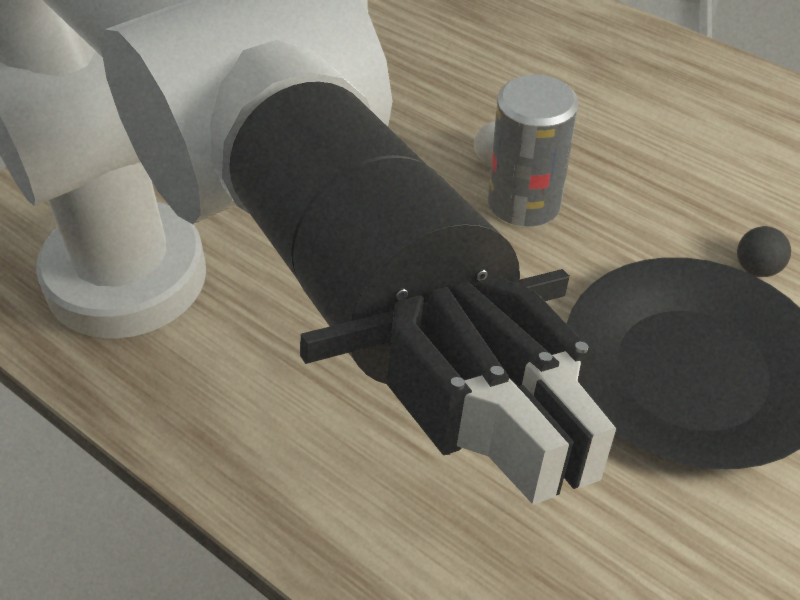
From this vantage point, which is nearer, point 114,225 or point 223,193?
point 223,193

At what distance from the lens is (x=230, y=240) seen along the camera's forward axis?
87.7cm

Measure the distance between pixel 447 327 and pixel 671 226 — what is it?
591 mm

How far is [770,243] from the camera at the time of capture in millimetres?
820

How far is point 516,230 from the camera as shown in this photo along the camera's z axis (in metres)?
0.887

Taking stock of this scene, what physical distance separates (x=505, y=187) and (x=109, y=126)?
0.341 m

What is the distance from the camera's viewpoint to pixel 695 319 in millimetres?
814

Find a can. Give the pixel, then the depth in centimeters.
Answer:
(531, 149), 81.7 centimeters

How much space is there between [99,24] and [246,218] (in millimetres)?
384

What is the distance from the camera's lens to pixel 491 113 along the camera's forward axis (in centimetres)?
99.4

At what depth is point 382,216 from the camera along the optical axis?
0.363 meters

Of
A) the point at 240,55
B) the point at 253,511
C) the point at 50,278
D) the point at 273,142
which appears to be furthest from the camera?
the point at 50,278

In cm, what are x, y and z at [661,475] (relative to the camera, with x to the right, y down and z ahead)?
(18.9, 12.7, 72.3)

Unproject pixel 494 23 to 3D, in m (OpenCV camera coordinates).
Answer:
(0.104, -0.303, 1.097)

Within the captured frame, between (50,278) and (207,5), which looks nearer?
(207,5)

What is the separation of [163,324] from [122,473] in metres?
0.130

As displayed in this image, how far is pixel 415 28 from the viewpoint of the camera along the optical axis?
109.0 cm

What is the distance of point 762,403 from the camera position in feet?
2.493
